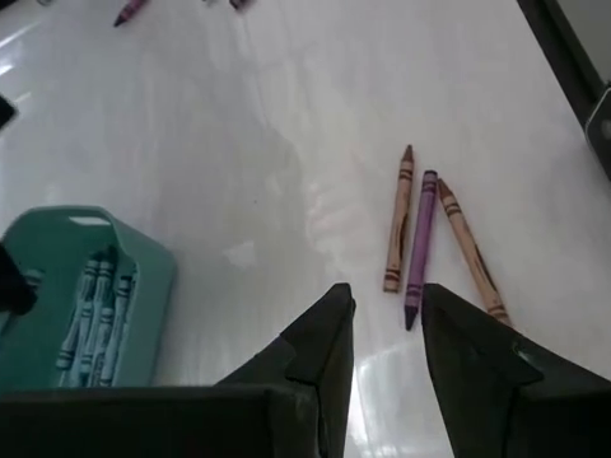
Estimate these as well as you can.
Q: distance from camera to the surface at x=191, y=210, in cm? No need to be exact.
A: 32 cm.
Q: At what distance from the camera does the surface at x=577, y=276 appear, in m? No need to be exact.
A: 0.20 m.
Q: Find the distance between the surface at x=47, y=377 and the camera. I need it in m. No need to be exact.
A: 0.31 m.
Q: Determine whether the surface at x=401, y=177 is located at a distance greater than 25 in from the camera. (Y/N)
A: N.
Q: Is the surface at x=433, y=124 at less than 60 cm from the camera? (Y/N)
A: Y.
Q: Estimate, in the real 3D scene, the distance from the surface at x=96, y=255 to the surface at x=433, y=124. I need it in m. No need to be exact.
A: 0.26 m.
